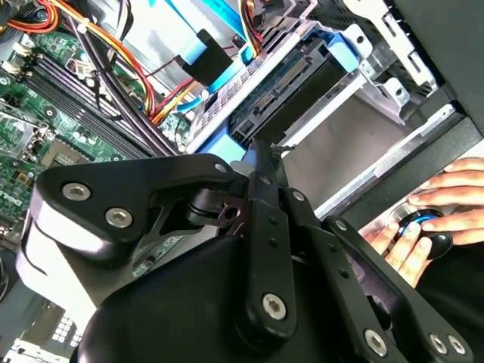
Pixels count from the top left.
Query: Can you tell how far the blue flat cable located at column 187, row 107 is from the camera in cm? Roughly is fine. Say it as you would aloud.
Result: Twenty-four centimetres
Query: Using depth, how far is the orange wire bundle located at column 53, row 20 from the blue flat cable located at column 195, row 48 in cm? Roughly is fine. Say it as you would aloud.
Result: Twenty centimetres
